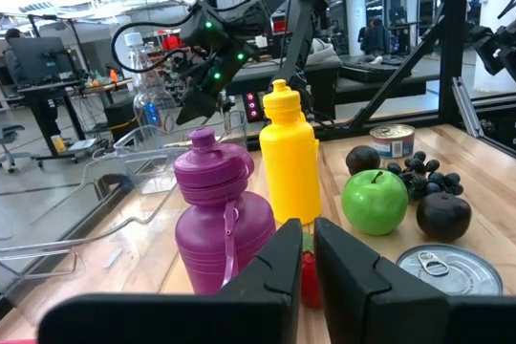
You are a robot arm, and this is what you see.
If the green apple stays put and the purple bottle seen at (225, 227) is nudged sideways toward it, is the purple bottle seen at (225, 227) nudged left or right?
right
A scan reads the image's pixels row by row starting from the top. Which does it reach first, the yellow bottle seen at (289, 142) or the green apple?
the yellow bottle
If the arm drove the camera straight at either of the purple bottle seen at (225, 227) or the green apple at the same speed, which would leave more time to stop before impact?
the green apple
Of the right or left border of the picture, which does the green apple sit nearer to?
right
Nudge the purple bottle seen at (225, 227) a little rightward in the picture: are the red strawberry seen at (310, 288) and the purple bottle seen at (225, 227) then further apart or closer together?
closer together
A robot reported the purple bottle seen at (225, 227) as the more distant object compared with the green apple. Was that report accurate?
no
